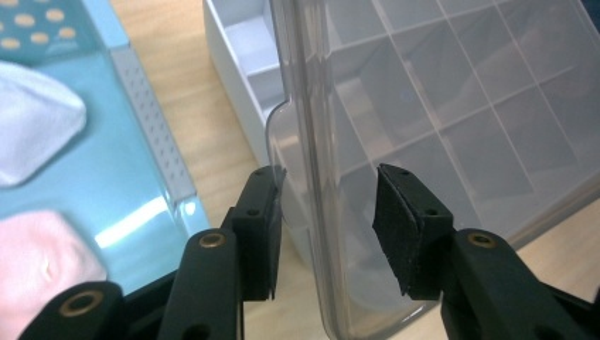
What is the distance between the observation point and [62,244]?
0.18 meters

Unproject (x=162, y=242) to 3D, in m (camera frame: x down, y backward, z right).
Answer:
(0.048, -0.204, -0.092)

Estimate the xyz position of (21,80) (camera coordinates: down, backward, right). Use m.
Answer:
(-0.053, -0.179, -0.163)

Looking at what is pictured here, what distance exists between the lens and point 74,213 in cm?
19.3

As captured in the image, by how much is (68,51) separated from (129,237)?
131 mm

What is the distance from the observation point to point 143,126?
13.9 centimetres

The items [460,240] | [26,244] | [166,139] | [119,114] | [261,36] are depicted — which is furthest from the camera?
[261,36]

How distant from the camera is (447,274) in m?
0.07

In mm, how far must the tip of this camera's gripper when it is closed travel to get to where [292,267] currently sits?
132

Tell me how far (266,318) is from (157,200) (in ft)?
0.37

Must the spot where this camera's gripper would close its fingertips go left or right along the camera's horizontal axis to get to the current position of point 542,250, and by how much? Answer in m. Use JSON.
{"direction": "right", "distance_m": 0.233}

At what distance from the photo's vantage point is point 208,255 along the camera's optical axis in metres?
0.06

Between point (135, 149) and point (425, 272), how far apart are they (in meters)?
0.20

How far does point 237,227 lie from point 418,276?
4.6 cm

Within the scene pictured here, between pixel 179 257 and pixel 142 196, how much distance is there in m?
0.05

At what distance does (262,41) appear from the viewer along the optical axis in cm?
25.3

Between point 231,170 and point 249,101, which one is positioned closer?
point 249,101

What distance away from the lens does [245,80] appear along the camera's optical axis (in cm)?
17.3

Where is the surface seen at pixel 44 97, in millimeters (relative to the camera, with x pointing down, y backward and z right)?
(-43, -181, -152)

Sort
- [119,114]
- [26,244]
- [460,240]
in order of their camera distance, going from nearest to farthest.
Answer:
[460,240] → [26,244] → [119,114]

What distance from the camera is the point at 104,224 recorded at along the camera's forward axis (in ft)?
0.65

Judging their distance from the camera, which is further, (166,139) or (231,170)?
(231,170)

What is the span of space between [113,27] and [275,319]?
201mm

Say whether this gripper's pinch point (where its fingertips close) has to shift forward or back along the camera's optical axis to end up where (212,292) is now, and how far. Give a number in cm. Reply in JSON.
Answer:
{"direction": "back", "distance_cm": 5.9}

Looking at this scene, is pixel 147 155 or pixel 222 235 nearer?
pixel 222 235

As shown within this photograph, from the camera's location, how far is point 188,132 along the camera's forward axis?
0.23 meters

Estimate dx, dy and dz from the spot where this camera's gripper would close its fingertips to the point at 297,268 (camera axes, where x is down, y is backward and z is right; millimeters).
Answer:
(66, -115, -11)
